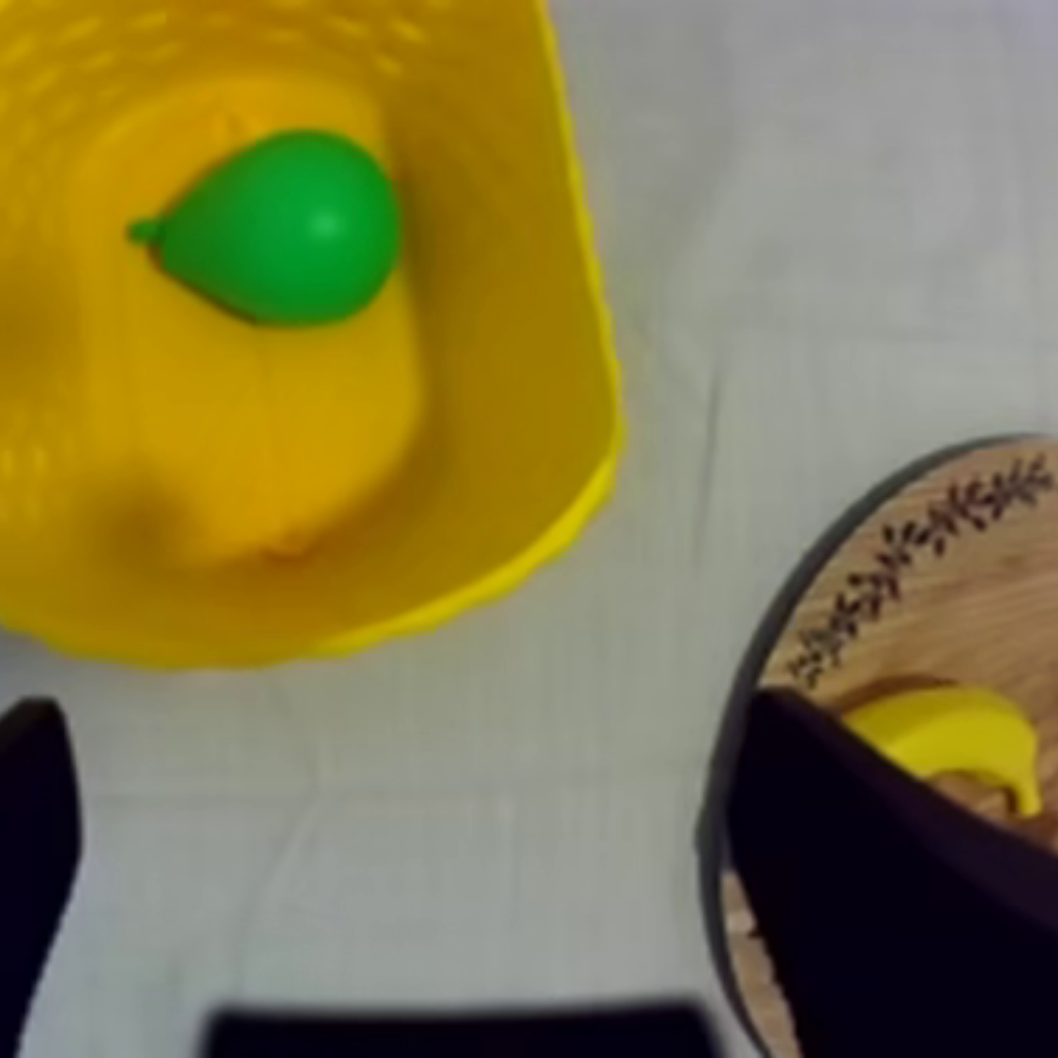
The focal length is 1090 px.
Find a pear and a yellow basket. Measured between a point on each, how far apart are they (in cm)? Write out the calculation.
Pear: at (282, 226), depth ~ 33.8 cm
Yellow basket: at (558, 423), depth ~ 31.9 cm
Offset across the image ~ 10.7 cm
Depth offset = 33.8 - 31.9 = 1.9 cm
Total distance = sqrt(offset across the image**2 + depth offset**2) = sqrt(10.7**2 + 1.9**2) = 10.9 cm
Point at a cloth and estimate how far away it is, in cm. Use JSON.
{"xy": [910, 254], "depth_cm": 43.5}
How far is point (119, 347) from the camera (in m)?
0.39
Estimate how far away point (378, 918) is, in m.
0.40
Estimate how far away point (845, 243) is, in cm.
43.4
